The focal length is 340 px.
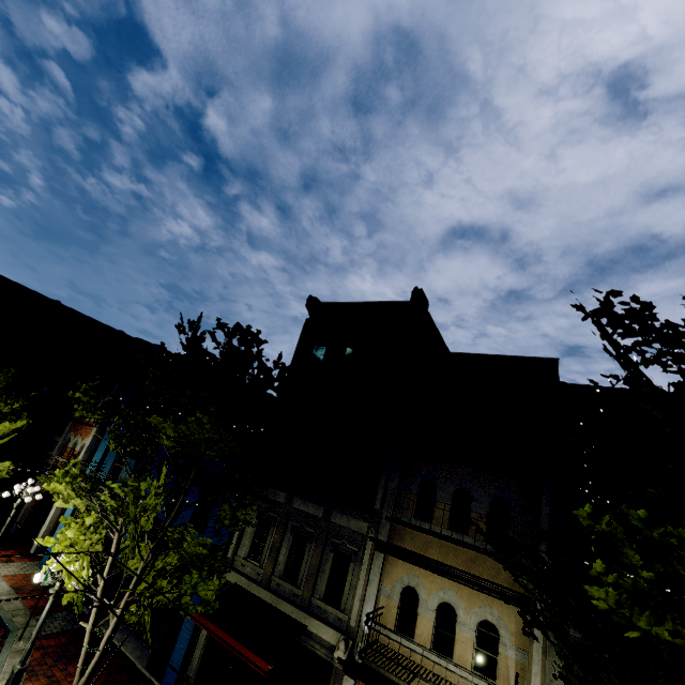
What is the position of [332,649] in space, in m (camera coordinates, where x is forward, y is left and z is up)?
(9.20, 0.27, -8.24)

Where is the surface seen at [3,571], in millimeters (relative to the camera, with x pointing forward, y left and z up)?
(14891, 14728, -9935)

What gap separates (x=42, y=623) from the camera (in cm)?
938

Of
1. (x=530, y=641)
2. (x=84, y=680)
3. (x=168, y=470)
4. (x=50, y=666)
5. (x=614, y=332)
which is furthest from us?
(x=168, y=470)

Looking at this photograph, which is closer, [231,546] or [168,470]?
[231,546]

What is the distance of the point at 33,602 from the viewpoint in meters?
13.4

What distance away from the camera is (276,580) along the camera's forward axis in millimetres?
10969

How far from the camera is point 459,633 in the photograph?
8430mm

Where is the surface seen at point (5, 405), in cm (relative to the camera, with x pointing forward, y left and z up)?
(1866, 1834, -341)

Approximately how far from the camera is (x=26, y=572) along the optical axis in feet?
50.2

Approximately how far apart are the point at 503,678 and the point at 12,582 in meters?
18.8

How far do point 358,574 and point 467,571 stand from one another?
3.03 meters

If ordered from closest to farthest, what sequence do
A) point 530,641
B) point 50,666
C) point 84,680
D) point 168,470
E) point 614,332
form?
1. point 614,332
2. point 530,641
3. point 84,680
4. point 50,666
5. point 168,470

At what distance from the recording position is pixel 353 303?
1399 cm

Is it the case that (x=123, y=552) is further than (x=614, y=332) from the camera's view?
Yes

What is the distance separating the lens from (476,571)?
880cm

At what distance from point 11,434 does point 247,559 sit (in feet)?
50.6

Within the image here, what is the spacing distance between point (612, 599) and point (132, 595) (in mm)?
11000

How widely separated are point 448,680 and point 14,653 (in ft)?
42.7

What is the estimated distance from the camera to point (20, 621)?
1210cm

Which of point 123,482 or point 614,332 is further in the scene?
point 123,482

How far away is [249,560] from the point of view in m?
11.8

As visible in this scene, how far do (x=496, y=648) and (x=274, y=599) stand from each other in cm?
621
